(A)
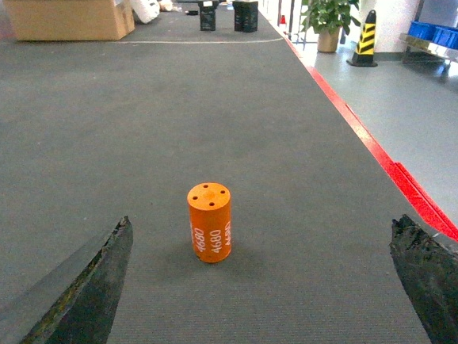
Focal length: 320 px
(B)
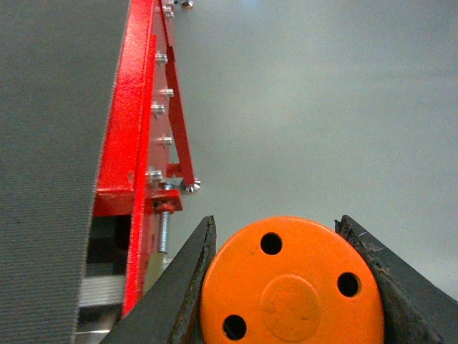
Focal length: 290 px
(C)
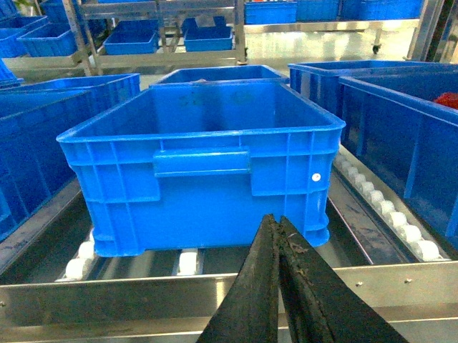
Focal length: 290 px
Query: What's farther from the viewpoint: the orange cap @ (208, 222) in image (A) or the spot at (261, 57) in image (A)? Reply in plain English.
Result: Of the pair the orange cap @ (208, 222) in image (A) and the spot at (261, 57) in image (A), the one farther out is the spot at (261, 57) in image (A).
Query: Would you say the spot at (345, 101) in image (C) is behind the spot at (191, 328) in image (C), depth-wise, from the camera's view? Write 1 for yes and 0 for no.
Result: 1
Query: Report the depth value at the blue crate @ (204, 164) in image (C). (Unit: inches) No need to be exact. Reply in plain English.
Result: The estimated depth of the blue crate @ (204, 164) in image (C) from the camera is 12 in.
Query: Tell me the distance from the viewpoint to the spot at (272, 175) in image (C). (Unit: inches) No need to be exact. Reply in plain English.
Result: From where the picture was taken, the spot at (272, 175) in image (C) is about 13 in away.
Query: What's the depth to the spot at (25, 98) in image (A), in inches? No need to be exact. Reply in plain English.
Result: The spot at (25, 98) in image (A) has a depth from the camera of 31 in.
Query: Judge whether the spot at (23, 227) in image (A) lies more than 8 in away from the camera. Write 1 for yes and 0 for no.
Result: 1
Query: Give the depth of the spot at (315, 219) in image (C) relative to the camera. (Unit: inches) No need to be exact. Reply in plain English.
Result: Along the camera's viewing axis, the spot at (315, 219) in image (C) is 14 in out.
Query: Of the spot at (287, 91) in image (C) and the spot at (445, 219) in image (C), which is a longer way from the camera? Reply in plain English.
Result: Between the spot at (287, 91) in image (C) and the spot at (445, 219) in image (C), the one lying at greater depth is the spot at (287, 91) in image (C).
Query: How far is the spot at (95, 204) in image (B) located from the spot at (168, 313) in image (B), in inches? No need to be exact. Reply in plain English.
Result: Measured point to point, the spot at (95, 204) in image (B) and the spot at (168, 313) in image (B) are 8 in apart.
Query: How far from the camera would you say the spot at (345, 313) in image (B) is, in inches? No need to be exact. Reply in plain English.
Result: Along the camera's viewing axis, the spot at (345, 313) in image (B) is 3 in out.
